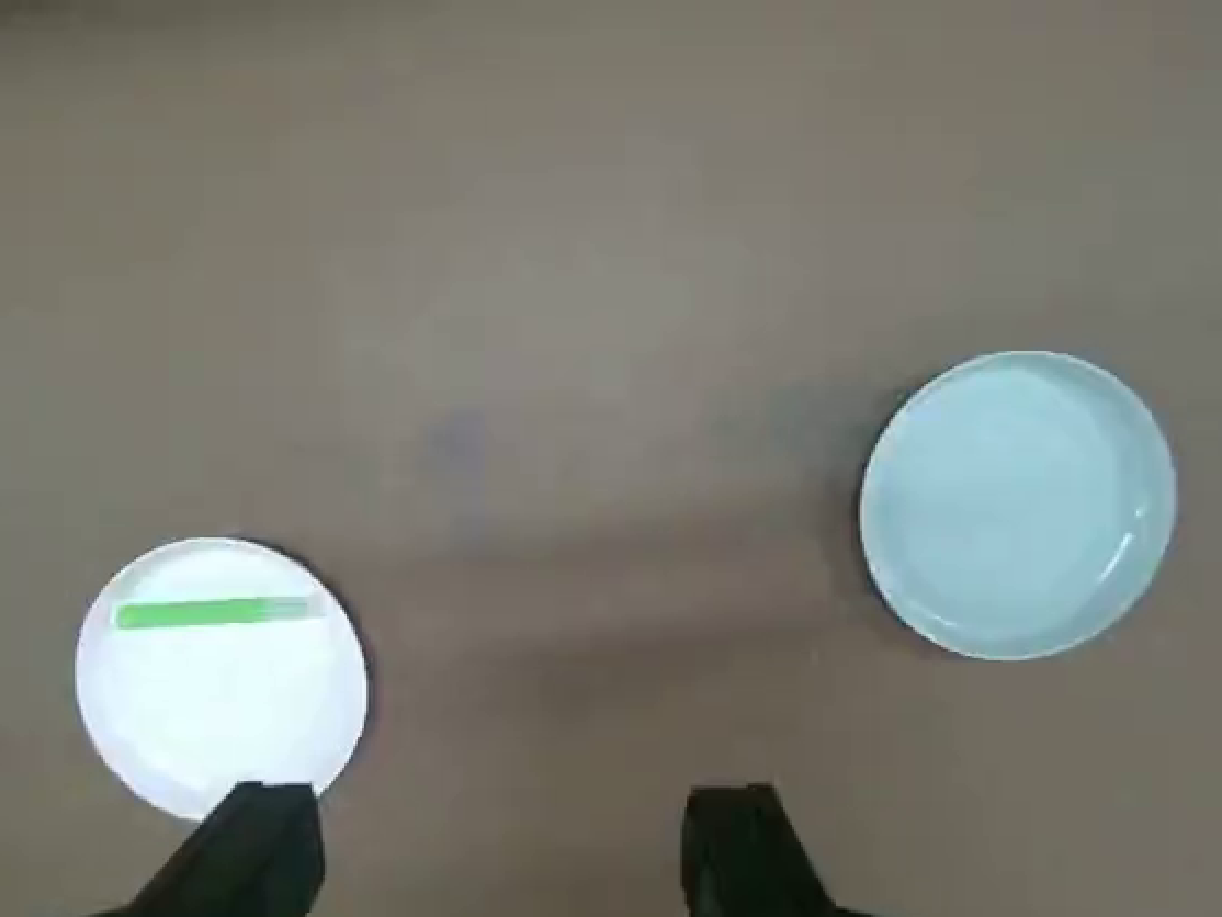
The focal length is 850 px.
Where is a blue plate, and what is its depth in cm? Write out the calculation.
Location: (1019, 534)
Edge pixels: (858, 505), (1177, 505)
Span in the image = 1177 - 858 = 319 px
True span ≈ 18.7 cm
Distance = focal length × true span / span in the image = 850 × 18.7 / 319 = 49.8 cm
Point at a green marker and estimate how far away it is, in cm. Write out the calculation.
Location: (213, 615)
Edge pixels: (114, 617), (314, 607)
Span in the image = √((314 - 114)² + (617 - 607)²) = 200 px
True span ≈ 12.8 cm
Distance = focal length × true span / span in the image = 850 × 12.8 / 200 = 54.4 cm
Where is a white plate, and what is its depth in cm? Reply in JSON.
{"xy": [222, 711], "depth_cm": 53.7}
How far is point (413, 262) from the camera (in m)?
0.509
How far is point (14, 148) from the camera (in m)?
0.507
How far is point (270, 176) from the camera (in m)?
0.505
